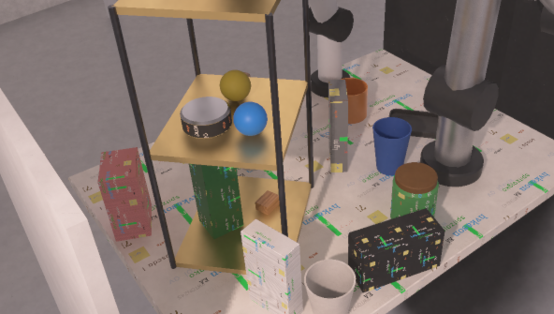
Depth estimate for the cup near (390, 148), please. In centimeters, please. Somewhere near 125.5 cm.
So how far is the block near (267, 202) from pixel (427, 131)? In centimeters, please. roughly 46.5 cm
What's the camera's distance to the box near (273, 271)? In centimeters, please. Roughly 96.5 cm.
